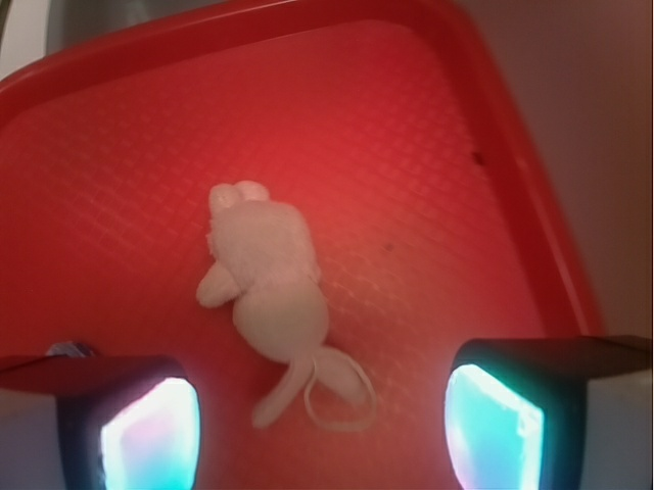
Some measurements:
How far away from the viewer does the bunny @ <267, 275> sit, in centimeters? approximately 12 cm
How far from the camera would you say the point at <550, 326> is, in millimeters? approximately 149 mm
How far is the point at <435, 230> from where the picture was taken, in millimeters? approximately 162 mm
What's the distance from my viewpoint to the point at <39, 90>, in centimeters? approximately 18 cm
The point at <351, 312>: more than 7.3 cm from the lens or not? yep
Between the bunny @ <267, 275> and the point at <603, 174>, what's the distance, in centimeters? approximately 19 cm
